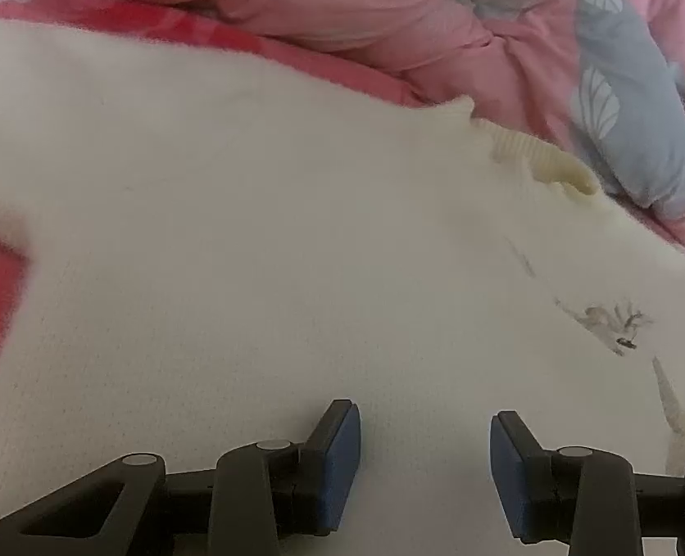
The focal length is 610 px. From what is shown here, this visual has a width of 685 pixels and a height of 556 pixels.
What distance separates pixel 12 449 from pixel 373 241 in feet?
0.501

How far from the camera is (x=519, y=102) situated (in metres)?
0.434

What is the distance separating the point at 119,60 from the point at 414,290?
17.9 cm

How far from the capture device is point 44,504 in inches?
3.24

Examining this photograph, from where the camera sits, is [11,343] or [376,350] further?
[376,350]

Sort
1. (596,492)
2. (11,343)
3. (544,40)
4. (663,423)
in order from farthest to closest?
(544,40)
(663,423)
(11,343)
(596,492)

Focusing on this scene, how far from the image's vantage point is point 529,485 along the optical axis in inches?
3.99

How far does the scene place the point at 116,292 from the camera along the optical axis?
15.0cm

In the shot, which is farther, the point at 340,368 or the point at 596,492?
the point at 340,368

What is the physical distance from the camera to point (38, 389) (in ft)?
0.390

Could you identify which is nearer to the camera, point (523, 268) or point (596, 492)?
point (596, 492)

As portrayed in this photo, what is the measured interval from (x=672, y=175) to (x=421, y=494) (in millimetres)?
408

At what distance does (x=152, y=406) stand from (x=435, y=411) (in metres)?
0.078

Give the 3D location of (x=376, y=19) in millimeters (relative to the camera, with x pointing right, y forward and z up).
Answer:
(18, 369, 167)

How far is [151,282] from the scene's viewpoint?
0.522 ft

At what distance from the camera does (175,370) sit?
140 mm

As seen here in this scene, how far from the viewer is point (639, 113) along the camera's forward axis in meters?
0.410

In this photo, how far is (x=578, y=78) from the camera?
0.411 metres

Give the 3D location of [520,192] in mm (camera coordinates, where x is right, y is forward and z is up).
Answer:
(104, 347, 51)

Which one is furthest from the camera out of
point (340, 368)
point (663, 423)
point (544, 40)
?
point (544, 40)

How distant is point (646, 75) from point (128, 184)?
1.267 ft

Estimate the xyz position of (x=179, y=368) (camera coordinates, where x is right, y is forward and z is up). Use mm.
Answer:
(-39, 142, -21)

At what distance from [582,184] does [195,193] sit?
0.940 ft
